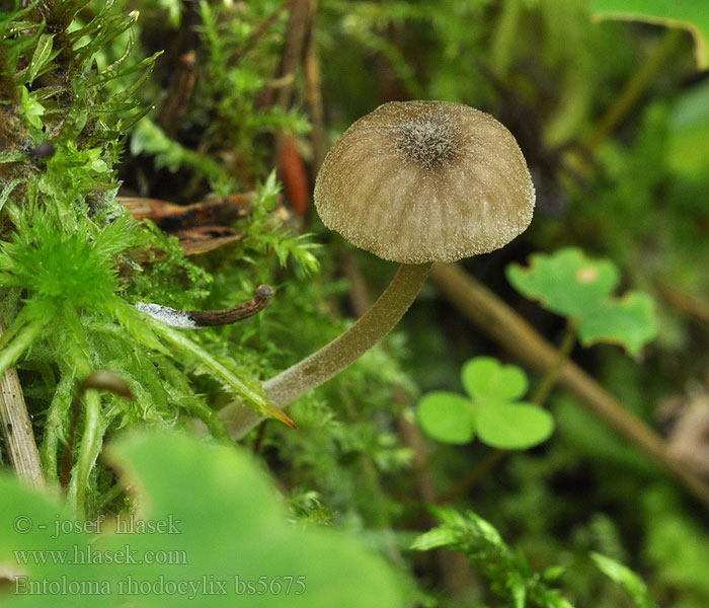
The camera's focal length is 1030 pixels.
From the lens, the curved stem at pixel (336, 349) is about two inches away.
